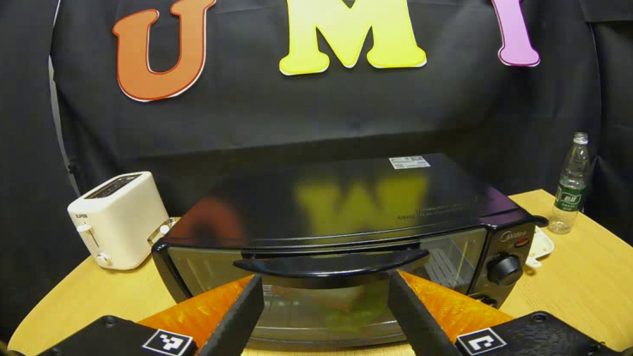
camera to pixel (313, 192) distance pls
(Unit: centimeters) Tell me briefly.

Around 26.7 cm.

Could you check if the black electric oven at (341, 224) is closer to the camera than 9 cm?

No

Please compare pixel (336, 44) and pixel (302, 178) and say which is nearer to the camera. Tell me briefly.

Pretty sure it's pixel (302, 178).

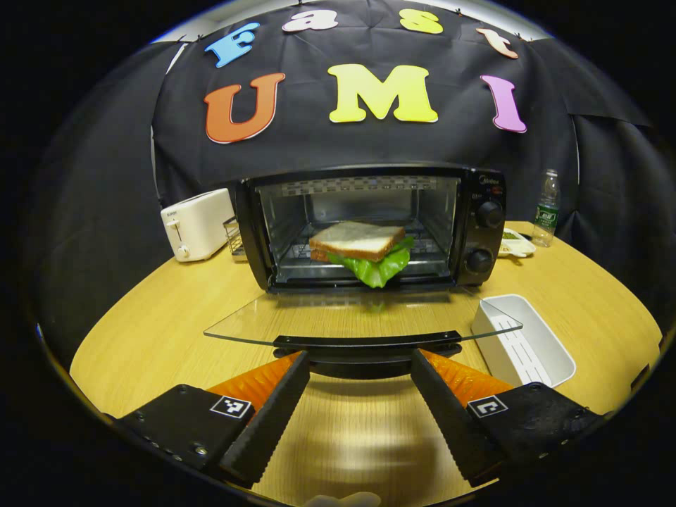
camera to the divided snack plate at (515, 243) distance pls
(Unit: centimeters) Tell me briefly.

Around 36.1 cm.

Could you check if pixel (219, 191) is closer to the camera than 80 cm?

Yes

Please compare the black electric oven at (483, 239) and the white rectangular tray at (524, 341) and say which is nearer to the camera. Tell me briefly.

Pretty sure it's the white rectangular tray.

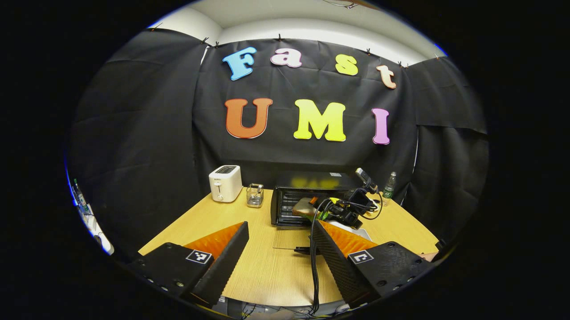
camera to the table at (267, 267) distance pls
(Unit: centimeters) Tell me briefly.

Around 28.1 cm.

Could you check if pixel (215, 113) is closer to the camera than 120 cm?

Yes

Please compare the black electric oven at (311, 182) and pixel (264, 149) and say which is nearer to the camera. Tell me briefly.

Pretty sure it's the black electric oven at (311, 182).

